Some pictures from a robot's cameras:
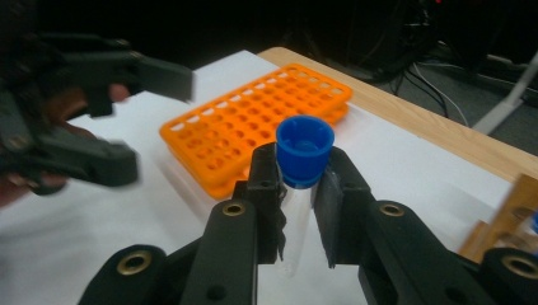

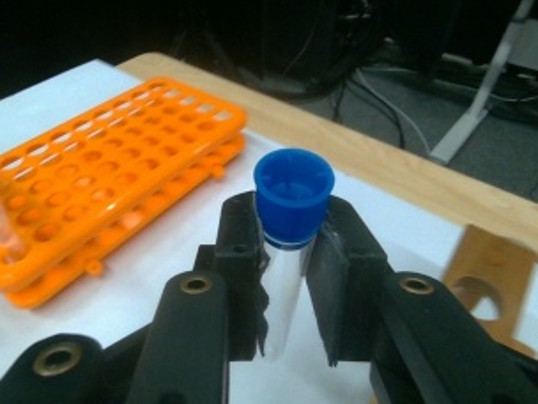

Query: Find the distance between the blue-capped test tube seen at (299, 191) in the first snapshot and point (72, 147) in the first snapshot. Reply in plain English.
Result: Estimated: 109 millimetres.
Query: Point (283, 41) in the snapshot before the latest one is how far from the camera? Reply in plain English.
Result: About 1571 millimetres from the camera.
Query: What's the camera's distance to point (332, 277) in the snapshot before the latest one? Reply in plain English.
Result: Around 252 millimetres.
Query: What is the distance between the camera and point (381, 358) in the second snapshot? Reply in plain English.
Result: About 70 millimetres from the camera.
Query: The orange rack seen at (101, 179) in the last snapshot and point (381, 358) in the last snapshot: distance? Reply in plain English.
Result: Approximately 262 millimetres.
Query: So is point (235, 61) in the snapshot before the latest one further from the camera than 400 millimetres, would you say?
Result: yep
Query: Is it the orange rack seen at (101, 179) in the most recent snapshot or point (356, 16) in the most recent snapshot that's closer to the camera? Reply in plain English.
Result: Pretty sure it's the orange rack seen at (101, 179) in the most recent snapshot.
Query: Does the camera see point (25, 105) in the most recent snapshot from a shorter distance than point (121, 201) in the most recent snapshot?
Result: nope
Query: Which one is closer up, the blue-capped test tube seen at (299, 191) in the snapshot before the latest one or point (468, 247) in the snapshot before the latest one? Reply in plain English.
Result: The blue-capped test tube seen at (299, 191) in the snapshot before the latest one is closer to the camera.
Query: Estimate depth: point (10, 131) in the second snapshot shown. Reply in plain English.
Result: About 405 millimetres from the camera.
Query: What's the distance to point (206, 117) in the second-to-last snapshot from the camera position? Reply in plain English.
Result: It's 355 millimetres away.
